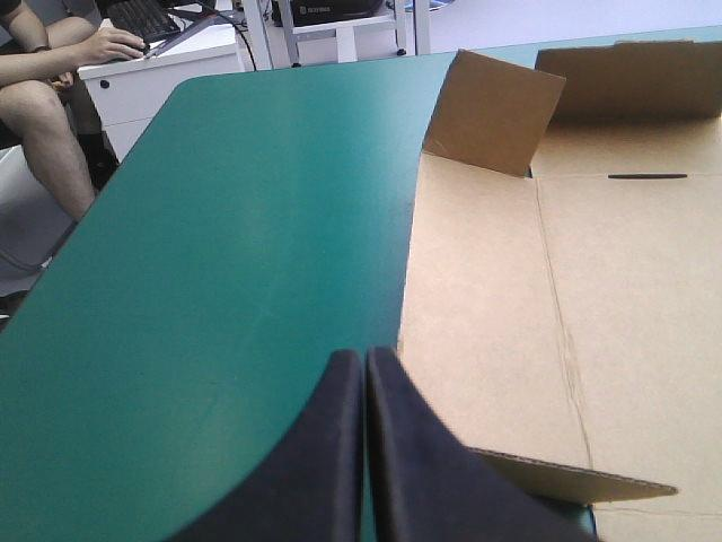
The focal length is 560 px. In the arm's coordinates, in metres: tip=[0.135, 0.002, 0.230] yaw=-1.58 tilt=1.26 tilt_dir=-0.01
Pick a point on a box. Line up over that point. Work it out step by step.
Box: pixel (560, 339)
Spot straight below the gripper: below the picture
Offset right in the picture: about 0.120 m
Offset up in the picture: about 0.149 m
Picture right, in the arm's axes = (cos(yaw), sin(yaw)) = (cos(-1.58), sin(-1.58)) = (-0.009, -1.000)
Picture up, in the arm's axes = (-sin(yaw), cos(yaw)) = (1.000, -0.009)
Move = offset right * picture right + offset up * picture up = 0.120 * (-0.009, -1.000) + 0.149 * (1.000, -0.009) = (0.148, -0.121) m
Goal = tip + move = (0.135, 0.002) + (0.148, -0.121) = (0.283, -0.119) m
Length of the move = sqrt(0.148^2 + (-0.121)^2) = 0.191 m
Lined up before the move (within 0.02 m)? 0.191 >= 0.02, so no
